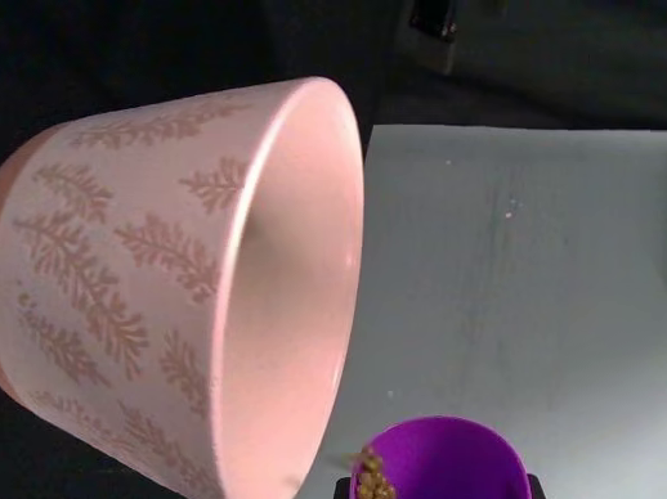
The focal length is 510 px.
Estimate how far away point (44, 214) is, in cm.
11.2
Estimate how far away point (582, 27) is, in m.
0.750
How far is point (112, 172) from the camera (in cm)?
11.0
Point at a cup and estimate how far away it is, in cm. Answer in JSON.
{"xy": [175, 250], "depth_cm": 9.8}
